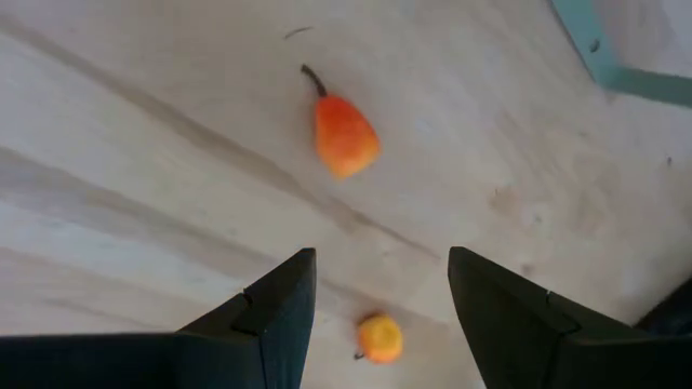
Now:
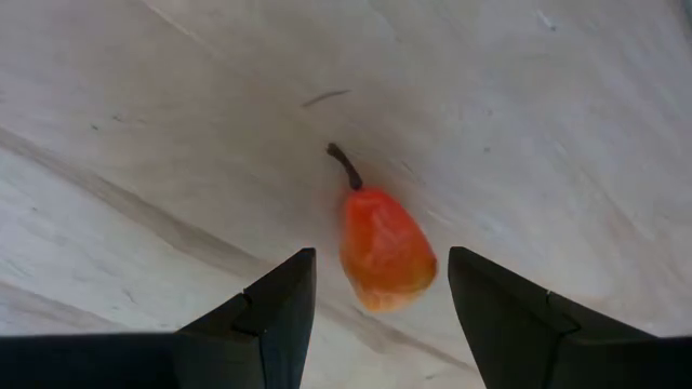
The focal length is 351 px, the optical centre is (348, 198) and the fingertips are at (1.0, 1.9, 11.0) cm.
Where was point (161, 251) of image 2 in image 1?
[182, 146]
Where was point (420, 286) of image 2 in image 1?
[371, 157]
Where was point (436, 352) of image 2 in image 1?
[391, 232]
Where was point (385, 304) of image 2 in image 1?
[346, 168]
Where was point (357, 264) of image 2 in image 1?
[324, 147]
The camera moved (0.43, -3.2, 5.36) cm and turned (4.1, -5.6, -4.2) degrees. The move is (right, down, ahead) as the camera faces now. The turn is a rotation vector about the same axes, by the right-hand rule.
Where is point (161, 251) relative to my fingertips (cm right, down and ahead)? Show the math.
In image 1: (182, 146)
Lens distortion: small
Corrected for the turn = (182, 146) rotated by (-4.1, 5.6, 4.2) degrees = (227, 163)
Shift in y = 163 - 251 = -88 px
Pixels from centre = 163 - 198 = -35 px
Depth = (focal length * move down - pixels from centre * move ahead) / shift = (351 * (-3.2) - (-35) * 5.36) / (-88) = (-1123.2 - (-187.6)) / (-88) = -935.6 / (-88) = 10.6 cm
Right of the camera = (x - centre x) * depth / focal length = (161 - 348) * 10.6 / 351 = -5.6 cm
Down from the camera = (y - centre y) * depth / focal length = (251 - 198) * 10.6 / 351 = 1.6 cm
From the fingertips = (right, down, depth) - fingertips = (-5.6, 1.6, 10.6) - (1.0, 1.9, 11.0) = (-6.6, -0.3, -0.4) cm
Between the fingers? no
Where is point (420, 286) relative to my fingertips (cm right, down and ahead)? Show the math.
In image 1: (371, 157)
Lens distortion: small
Corrected for the turn = (371, 157) rotated by (-4.1, 5.6, 4.2) degrees = (408, 185)
Shift in y = 185 - 286 = -101 px
Pixels from centre = 185 - 198 = -13 px
Depth = (focal length * move down - pixels from centre * move ahead) / shift = (351 * (-3.2) - (-13) * 5.36) / (-101) = (-1123.2 - (-69.68)) / (-101) = -1053.52 / (-101) = 10.4 cm
Right of the camera = (x - centre x) * depth / focal length = (420 - 348) * 10.4 / 351 = 2.1 cm
Down from the camera = (y - centre y) * depth / focal length = (286 - 198) * 10.4 / 351 = 2.6 cm
From the fingertips = (right, down, depth) - fingertips = (2.1, 2.6, 10.4) - (1.0, 1.9, 11.0) = (1.1, 0.7, -0.6) cm
Between the fingers? yes
